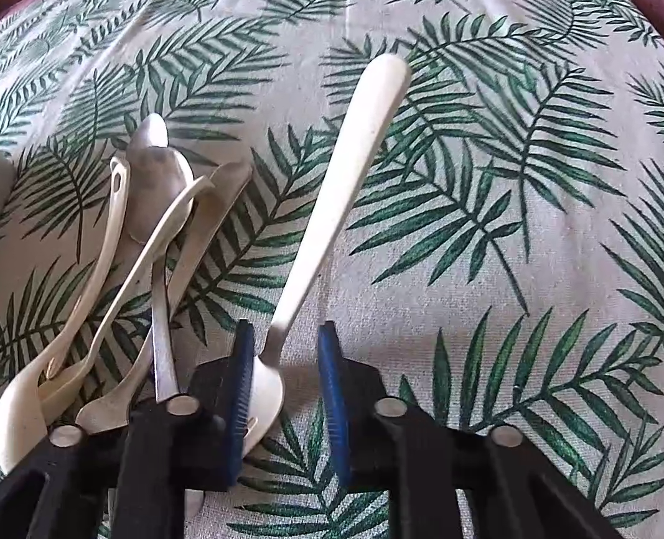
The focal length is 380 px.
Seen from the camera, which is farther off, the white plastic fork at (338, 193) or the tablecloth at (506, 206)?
tablecloth

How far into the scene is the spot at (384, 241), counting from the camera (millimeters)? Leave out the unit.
153

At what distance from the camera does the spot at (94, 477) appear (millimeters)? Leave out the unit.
61

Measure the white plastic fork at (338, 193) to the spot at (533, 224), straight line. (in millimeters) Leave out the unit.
95

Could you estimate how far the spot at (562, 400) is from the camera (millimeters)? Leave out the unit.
119

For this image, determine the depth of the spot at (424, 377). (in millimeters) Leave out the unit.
130

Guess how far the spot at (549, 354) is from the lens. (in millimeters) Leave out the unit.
127

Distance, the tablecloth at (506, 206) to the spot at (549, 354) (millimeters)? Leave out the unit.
65

